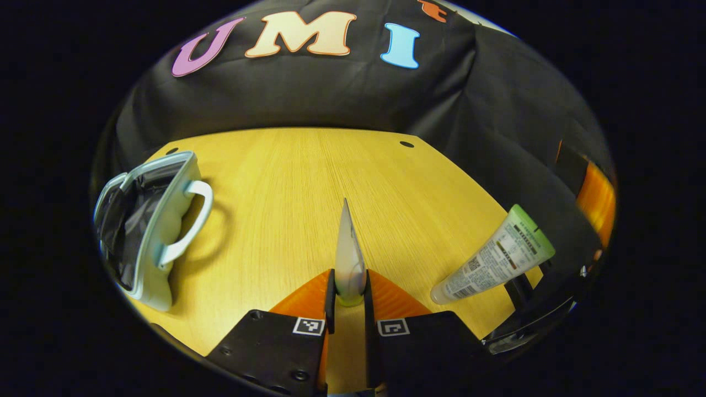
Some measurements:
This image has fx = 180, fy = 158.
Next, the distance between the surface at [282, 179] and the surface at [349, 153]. 20.5 cm
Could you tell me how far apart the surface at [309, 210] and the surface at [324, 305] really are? 19.2 cm
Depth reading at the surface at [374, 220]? 27.2 cm
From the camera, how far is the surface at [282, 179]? 31.1 cm
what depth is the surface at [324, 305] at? 8.5 cm
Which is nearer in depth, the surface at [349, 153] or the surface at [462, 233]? the surface at [462, 233]
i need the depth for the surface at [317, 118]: 55.4 cm
